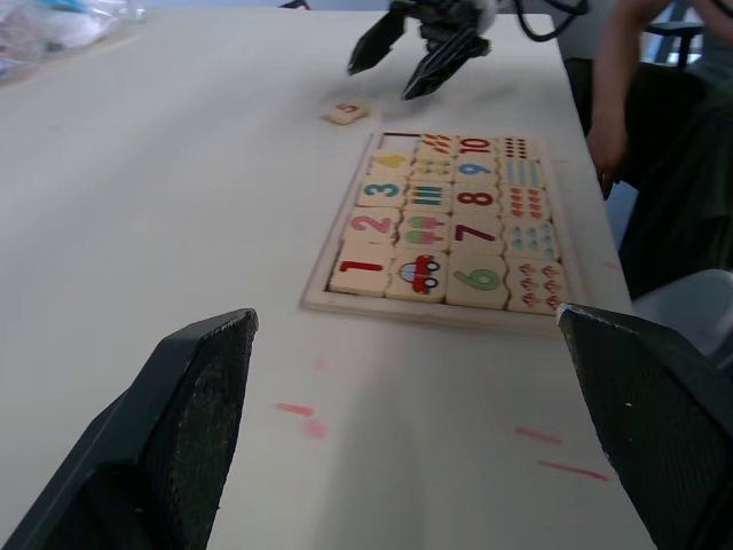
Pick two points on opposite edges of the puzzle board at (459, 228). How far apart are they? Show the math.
Real size: about 13.4 cm
Opposite edges: (337, 217), (570, 238)
Size in pixels = sqrt((570 - 337)^2 + (238 - 217)^2) = 234 px
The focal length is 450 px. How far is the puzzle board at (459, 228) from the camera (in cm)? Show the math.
Distance from the camera = focal length * real size / size in pixels = 450 * 13.4 / 234 = 25.8 cm
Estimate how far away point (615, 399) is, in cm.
8.1
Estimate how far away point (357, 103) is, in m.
0.411
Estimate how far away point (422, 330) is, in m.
0.205
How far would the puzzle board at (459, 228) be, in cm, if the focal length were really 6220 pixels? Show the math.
Distance from the camera = focal length * real size / size in pixels = 6220 * 13.4 / 234 = 356.2 cm
